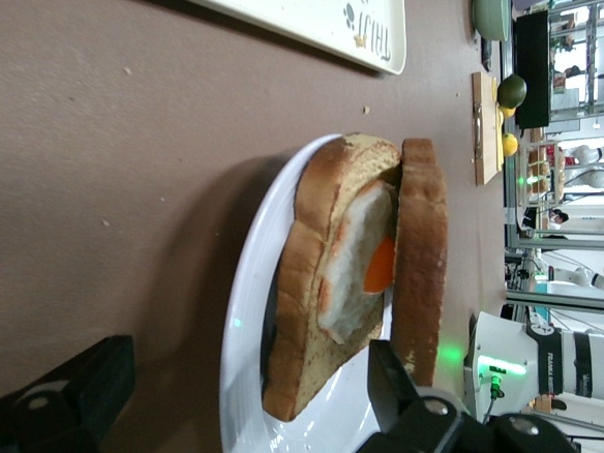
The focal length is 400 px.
**left or right for the egg**
Aligning the TCP with the egg requires a shift to the right.

**Gripper needs to go left or right to reach the plate at x=338, y=419?**
To bring the tool in line with the plate at x=338, y=419, nudge it right.

**If the end effector travels 9.5 cm straight along where it's pointed, does it stop short of the egg? (Y/N)**
N

**remaining TCP advance to the plate at x=338, y=419?**
The gripper's remaining advance to be level with the plate at x=338, y=419 is 8.0 cm.

